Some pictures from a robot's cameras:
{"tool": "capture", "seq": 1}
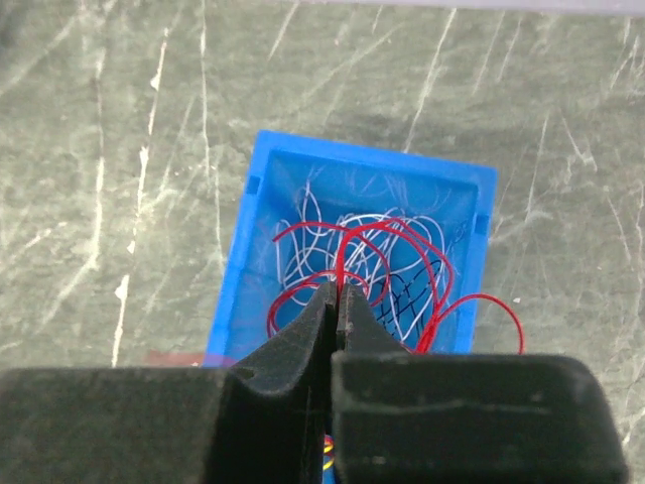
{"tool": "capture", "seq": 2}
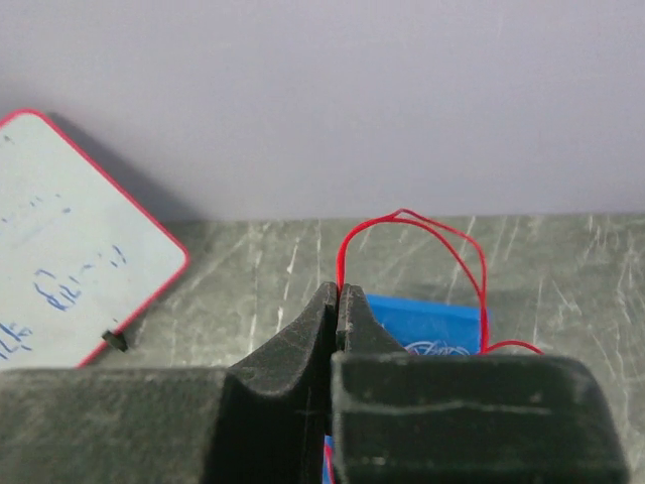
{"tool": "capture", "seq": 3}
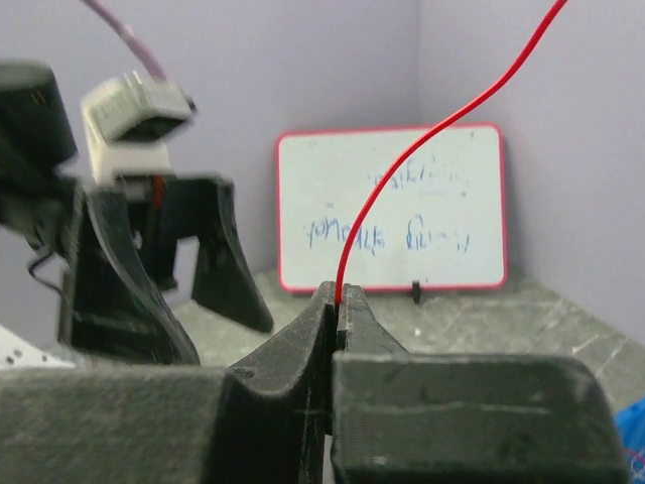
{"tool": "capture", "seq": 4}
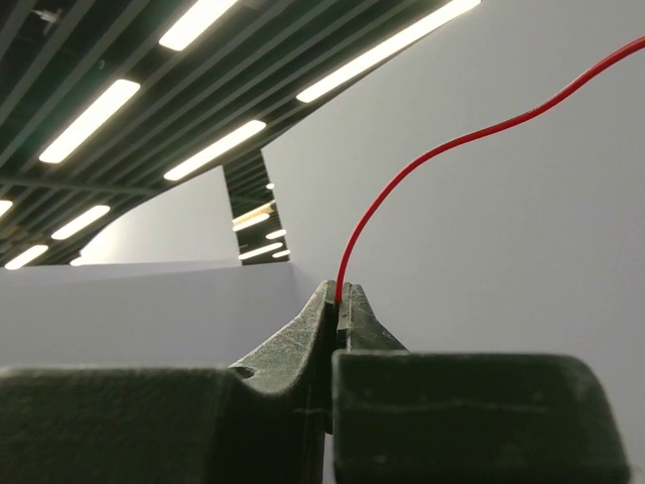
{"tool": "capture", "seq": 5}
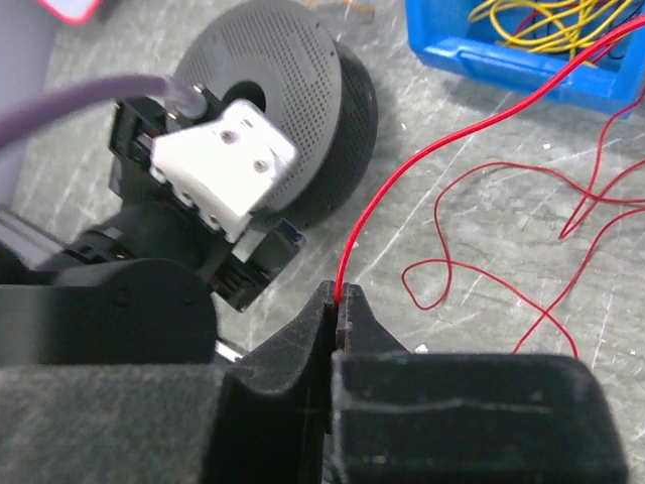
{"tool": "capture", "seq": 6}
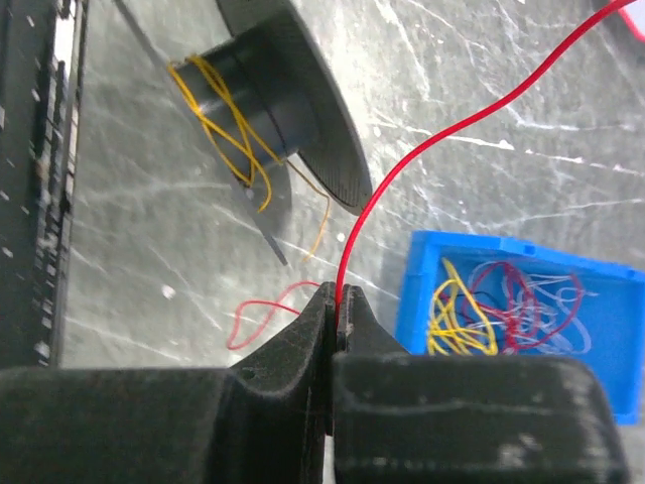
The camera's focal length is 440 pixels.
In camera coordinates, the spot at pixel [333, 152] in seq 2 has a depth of 58.5 centimeters.
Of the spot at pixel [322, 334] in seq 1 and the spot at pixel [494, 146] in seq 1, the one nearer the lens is the spot at pixel [322, 334] in seq 1.
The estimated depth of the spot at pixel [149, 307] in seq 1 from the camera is 38.8 centimeters.
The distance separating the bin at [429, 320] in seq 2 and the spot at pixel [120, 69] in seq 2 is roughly 46.7 centimeters.
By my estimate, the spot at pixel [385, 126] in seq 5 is 37.9 centimeters from the camera.
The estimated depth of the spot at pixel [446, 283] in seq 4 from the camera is 81.2 centimeters.
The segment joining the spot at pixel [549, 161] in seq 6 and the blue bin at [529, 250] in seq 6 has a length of 20.6 centimeters.
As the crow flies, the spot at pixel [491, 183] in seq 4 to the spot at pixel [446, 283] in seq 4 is 20.5 centimeters.
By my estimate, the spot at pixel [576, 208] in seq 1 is 35.9 centimeters from the camera.
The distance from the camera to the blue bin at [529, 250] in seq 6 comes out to 36.2 centimeters.
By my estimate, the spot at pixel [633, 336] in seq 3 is 66.6 centimeters from the camera.
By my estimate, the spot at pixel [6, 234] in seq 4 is 403.1 centimeters from the camera.
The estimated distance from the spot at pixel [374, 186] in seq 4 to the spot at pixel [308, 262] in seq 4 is 27.6 centimeters.
